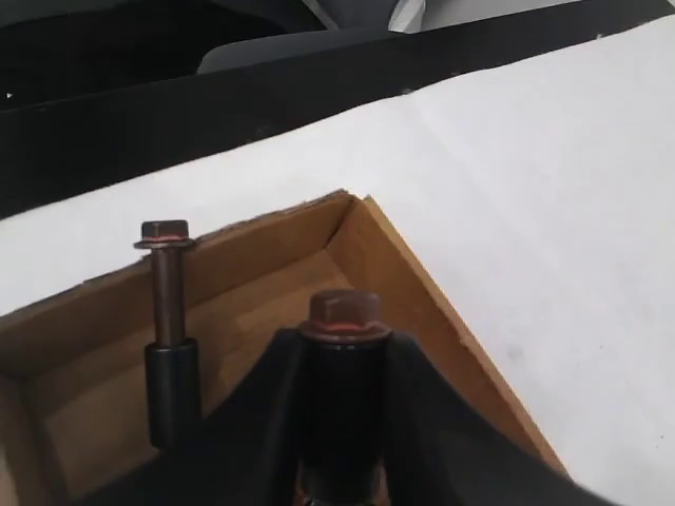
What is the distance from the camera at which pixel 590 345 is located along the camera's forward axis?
0.28 metres

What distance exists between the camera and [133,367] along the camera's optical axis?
20.1 cm

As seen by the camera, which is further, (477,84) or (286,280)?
(477,84)

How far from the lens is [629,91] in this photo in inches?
16.42

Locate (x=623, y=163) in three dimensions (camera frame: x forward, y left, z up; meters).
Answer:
(0.366, -0.198, 0.046)

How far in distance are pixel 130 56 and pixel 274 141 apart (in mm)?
441

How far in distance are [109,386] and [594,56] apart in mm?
426

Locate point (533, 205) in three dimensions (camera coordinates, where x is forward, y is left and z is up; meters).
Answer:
(0.317, -0.118, 0.016)

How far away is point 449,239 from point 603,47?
27.5cm

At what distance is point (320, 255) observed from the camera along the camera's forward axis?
0.25 m

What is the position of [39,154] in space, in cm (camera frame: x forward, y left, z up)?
(24.0, 13.7, 3.5)

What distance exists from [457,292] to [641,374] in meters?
0.11

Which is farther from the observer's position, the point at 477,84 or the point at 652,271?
the point at 477,84

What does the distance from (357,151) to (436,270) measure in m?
0.08

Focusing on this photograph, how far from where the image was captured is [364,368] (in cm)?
10.2

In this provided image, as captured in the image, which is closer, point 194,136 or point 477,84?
point 194,136

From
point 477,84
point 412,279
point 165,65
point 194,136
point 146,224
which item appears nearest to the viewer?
point 146,224

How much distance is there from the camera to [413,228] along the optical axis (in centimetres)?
28.0

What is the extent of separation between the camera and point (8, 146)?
23.8 centimetres

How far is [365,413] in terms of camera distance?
10.2 centimetres

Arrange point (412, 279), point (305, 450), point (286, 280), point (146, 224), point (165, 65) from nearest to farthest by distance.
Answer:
1. point (305, 450)
2. point (146, 224)
3. point (412, 279)
4. point (286, 280)
5. point (165, 65)

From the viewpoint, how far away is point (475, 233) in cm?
29.1

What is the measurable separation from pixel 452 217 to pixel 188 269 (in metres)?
0.16
